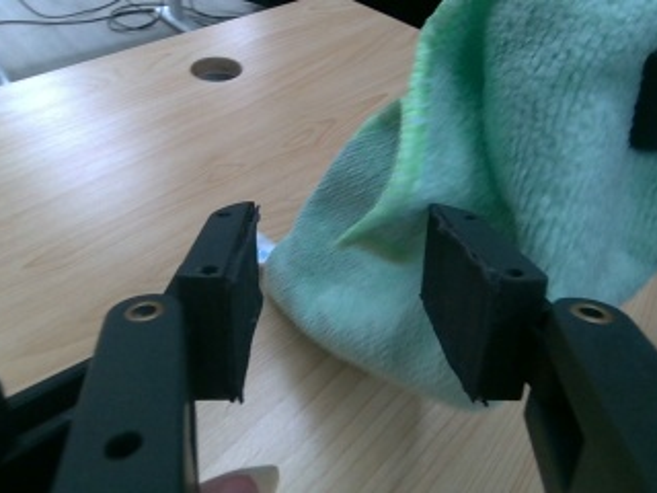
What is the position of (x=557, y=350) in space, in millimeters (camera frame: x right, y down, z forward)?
(31, 14, 62)

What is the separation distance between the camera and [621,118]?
10.0 cm

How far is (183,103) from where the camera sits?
14.84 inches

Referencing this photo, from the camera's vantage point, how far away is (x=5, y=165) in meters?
0.30

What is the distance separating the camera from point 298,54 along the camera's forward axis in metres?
0.46

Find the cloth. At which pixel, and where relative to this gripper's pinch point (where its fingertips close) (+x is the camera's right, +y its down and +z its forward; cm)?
(514, 155), offset (4.2, -2.6, 0.5)

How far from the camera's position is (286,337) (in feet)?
0.78

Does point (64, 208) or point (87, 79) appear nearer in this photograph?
point (64, 208)

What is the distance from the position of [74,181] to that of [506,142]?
288 mm

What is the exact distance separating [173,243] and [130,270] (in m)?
0.03

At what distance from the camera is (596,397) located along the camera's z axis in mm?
52

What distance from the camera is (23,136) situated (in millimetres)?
328

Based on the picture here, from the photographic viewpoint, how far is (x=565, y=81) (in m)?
0.10

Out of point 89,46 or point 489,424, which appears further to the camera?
point 89,46

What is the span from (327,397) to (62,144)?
0.27m

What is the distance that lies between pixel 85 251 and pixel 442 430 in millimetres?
222

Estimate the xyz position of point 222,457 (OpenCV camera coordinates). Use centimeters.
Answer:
(-4.7, 9.3, 19.4)

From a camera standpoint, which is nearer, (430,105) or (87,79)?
(430,105)
